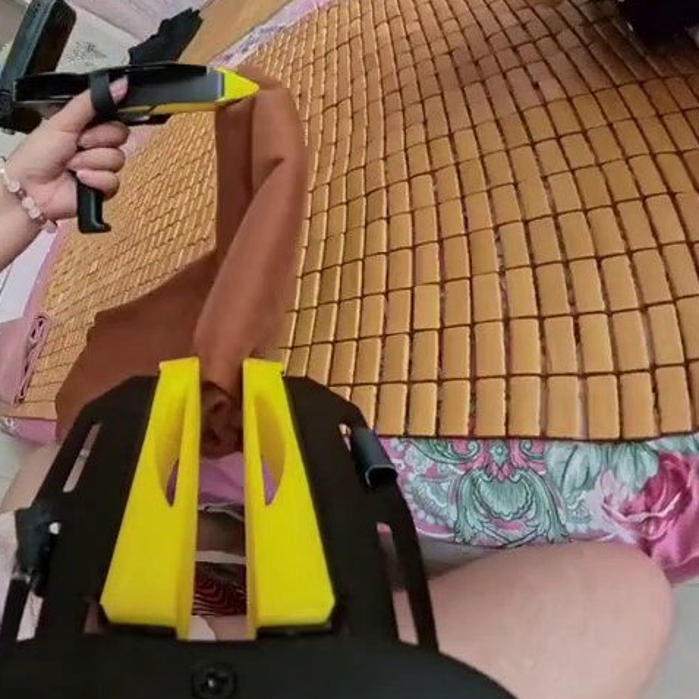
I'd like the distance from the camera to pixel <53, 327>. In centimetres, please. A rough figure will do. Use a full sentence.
Pixel <53, 327> sits 91 centimetres from the camera.
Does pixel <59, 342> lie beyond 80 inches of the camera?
no
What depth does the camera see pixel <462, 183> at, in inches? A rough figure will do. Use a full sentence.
Pixel <462, 183> sits 16 inches from the camera.
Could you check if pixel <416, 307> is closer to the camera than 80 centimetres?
yes
